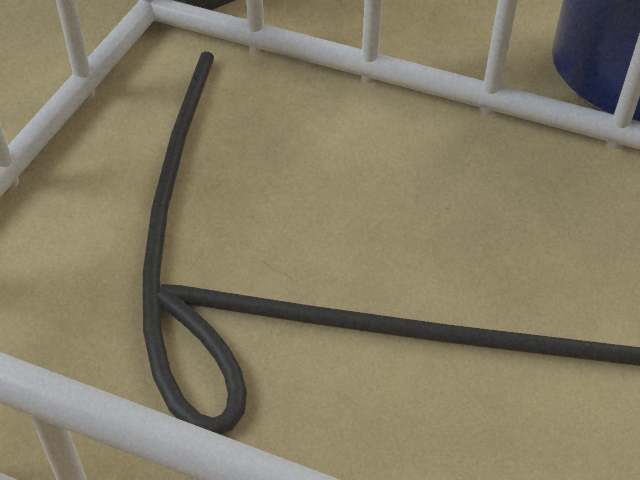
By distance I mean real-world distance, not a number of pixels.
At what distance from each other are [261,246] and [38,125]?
0.091m

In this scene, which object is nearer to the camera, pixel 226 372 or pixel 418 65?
pixel 226 372

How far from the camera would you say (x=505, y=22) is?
32.7cm

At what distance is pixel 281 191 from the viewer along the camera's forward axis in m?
0.331

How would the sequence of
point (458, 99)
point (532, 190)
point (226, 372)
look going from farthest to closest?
1. point (458, 99)
2. point (532, 190)
3. point (226, 372)

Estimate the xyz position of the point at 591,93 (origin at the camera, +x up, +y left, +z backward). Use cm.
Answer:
(5.3, -9.8, -35.2)

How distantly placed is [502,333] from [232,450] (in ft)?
0.415

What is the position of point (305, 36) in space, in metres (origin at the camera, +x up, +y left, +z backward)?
(0.078, 0.006, -0.370)

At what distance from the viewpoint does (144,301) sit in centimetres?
29.4

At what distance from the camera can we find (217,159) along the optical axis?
0.341 metres

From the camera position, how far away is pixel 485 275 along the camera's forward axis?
0.308m

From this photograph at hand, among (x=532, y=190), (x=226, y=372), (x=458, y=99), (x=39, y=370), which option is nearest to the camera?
(x=39, y=370)

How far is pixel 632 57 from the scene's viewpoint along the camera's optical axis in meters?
0.320

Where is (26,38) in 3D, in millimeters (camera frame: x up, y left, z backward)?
(80, 116, -385)

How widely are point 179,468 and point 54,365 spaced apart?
4.45 inches

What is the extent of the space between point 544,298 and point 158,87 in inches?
6.47

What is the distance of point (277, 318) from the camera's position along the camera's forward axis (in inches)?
11.60

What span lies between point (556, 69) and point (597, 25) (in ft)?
0.117

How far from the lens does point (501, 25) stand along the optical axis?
0.328 meters

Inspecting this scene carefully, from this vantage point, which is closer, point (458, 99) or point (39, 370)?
point (39, 370)

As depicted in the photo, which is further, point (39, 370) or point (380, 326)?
point (380, 326)

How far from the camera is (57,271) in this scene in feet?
1.007

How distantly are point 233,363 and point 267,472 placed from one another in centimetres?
10.1
